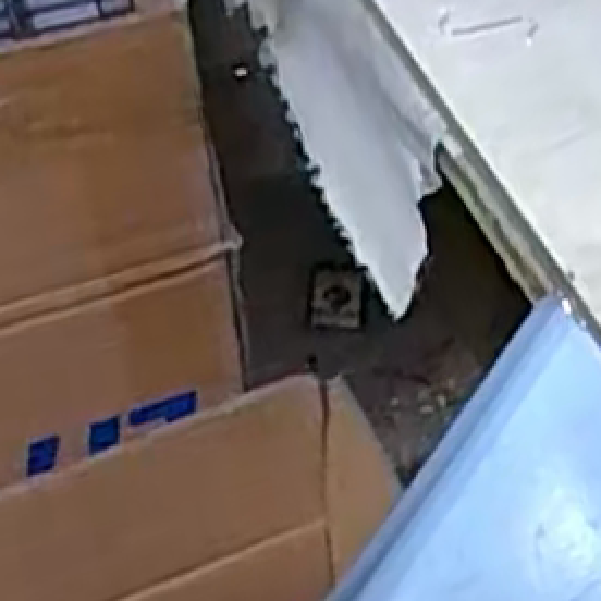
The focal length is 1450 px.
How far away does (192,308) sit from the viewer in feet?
2.385

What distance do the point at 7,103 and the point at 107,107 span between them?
0.136ft

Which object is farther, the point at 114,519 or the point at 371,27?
the point at 114,519

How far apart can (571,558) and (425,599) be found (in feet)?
0.166

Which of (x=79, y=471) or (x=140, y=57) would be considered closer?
(x=140, y=57)

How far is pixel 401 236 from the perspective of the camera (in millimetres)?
558

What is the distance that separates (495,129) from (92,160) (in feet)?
0.719

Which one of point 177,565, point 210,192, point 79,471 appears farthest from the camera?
point 177,565

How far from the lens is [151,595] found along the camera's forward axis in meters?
0.855

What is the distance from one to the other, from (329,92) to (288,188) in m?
0.108

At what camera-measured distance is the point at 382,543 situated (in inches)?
17.76

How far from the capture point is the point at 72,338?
0.716 metres

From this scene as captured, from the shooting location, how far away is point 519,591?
417 millimetres

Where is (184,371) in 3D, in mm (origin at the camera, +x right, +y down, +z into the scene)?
(-60, 36, 758)

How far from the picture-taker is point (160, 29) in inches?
23.19

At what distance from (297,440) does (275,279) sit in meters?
0.117

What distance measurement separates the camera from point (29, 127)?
2.008 ft

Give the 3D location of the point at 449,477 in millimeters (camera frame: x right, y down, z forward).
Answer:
(46, 54, 443)

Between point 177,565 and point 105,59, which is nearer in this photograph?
point 105,59

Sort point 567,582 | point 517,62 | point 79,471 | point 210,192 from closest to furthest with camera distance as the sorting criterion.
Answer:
1. point 567,582
2. point 517,62
3. point 210,192
4. point 79,471

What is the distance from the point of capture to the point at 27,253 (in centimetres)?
66.6

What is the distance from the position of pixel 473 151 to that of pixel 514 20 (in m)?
0.058

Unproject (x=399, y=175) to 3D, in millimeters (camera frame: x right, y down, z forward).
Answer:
(37, -46, 534)
